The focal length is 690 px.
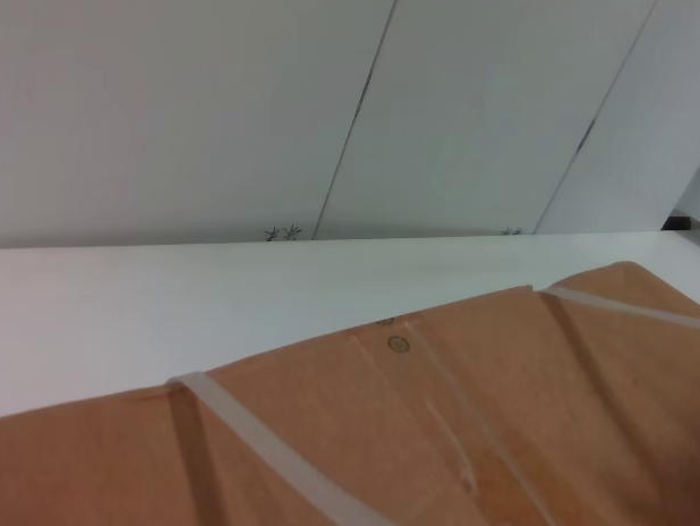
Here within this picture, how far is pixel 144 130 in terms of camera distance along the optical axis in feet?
1.565

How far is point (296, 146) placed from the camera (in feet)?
1.805

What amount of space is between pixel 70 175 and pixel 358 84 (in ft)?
0.741

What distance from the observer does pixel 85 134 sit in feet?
1.498

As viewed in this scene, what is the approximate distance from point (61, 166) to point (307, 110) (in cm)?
18.3

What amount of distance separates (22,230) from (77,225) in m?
0.036

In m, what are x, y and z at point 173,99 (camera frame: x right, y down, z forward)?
(-0.121, -0.112, 0.476)

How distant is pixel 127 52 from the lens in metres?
0.442

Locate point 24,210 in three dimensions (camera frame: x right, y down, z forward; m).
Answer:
(-0.216, -0.035, 0.462)

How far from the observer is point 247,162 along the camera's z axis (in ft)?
1.753

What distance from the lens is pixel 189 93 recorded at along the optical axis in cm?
48.0

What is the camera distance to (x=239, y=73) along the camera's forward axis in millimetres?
490

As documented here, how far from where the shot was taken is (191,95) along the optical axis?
1.578 ft

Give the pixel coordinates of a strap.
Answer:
(276, 460)

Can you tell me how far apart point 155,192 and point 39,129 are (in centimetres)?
9.3
